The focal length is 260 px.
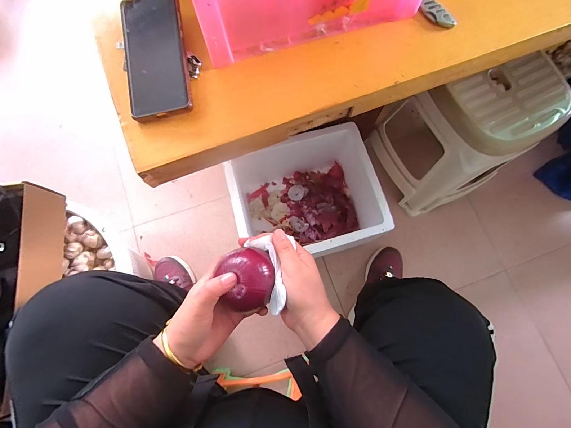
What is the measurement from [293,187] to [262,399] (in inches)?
21.97

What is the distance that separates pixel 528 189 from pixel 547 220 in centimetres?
12.2

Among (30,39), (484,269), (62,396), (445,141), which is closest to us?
(62,396)

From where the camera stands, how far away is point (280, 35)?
13.85 inches

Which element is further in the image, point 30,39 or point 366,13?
point 30,39

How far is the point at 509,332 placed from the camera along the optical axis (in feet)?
2.658

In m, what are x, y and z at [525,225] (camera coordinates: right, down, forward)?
(0.775, 0.039, 0.819)

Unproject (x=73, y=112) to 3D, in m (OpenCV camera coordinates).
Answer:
(-0.683, -0.326, 0.881)

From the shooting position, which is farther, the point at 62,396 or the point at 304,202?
the point at 304,202

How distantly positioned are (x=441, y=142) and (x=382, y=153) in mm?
203

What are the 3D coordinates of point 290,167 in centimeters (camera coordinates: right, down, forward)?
(1.7, -13.9, 79.4)

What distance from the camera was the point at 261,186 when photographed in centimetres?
80.9

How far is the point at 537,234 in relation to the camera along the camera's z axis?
0.810m

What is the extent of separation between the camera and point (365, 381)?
0.252m

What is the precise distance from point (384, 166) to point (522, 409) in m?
0.893

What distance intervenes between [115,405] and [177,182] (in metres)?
0.671

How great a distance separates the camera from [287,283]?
0.293m

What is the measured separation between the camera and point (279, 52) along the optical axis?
1.163 ft

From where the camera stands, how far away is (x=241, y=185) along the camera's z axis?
2.580 ft

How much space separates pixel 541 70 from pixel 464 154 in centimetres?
22.3

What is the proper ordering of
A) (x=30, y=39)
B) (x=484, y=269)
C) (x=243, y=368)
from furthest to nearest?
(x=30, y=39), (x=484, y=269), (x=243, y=368)

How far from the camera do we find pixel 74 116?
87.5 centimetres

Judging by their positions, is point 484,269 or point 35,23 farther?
point 35,23
